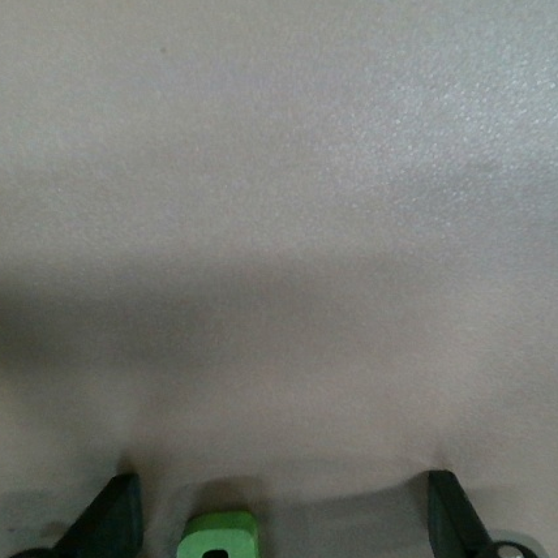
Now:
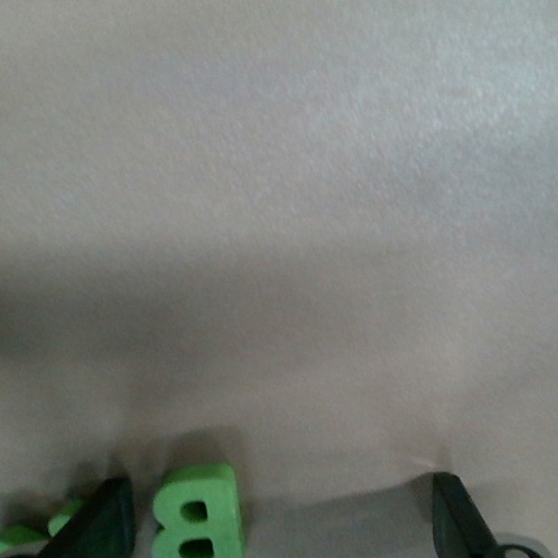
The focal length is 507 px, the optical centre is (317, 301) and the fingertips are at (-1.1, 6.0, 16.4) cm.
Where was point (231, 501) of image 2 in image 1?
[252, 550]
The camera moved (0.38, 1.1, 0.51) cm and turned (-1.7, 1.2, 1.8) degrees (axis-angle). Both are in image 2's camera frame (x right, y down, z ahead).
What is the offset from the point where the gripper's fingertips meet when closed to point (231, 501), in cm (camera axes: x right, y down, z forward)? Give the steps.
In image 1: (252, 550)
Lens distortion: small
Corrected for the turn = (252, 550) rotated by (1.7, -1.2, -1.8) degrees = (250, 534)
Disparity in y = 534 - 501 = 33 px
Pixels from centre = 534 - 301 = 233 px
Depth = (focal length * move down - pixels from centre * move ahead) / disparity = (507 * 1.1 - 233 * 0.51) / 33 = (557.7 - 118.83) / 33 = 438.87 / 33 = 13.3 cm
Right of the camera = (x - centre x) * depth / focal length = (231 - 317) * 13.3 / 507 = -2.3 cm
Down from the camera = (y - centre y) * depth / focal length = (501 - 301) * 13.3 / 507 = 5.2 cm
Offset = (right, down, depth) - fingertips = (-2.3, 5.2, 13.3) - (-1.1, 6.0, 16.4) = (-1.2, -0.8, -3.1) cm
If I closed now, would that point be between the fingertips? maybe
